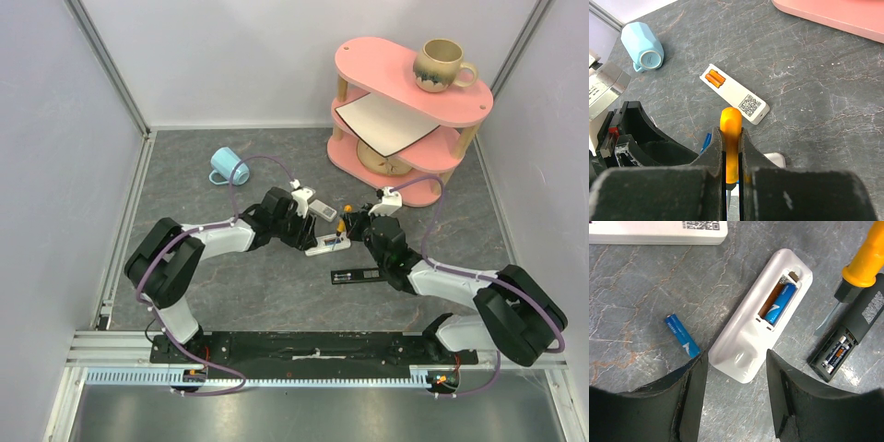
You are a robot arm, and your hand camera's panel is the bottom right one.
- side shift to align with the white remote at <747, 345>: 1.0 centimeters right
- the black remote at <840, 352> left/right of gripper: right
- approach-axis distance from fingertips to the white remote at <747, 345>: 1.8 centimeters
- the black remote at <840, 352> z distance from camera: 21.3 centimeters
